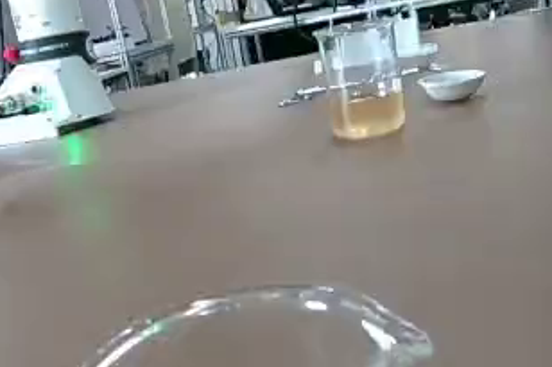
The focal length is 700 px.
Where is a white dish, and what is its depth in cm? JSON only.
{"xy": [447, 85], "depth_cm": 71.3}
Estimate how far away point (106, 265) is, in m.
0.423
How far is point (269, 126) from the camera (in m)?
0.815
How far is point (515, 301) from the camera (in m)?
0.281
